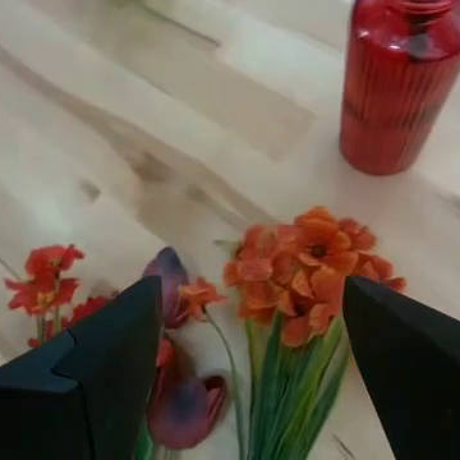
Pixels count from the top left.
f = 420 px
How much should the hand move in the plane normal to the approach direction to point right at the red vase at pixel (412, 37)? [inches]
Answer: right by 2.5 inches, then up by 2.7 inches
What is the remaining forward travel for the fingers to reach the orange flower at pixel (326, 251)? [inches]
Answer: 3.6 inches
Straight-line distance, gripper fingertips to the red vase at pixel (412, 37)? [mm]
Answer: 121 millimeters
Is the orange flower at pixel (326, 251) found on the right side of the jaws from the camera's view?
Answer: yep
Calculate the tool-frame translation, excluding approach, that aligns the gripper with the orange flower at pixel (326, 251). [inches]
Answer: right by 1.6 inches, then down by 1.1 inches
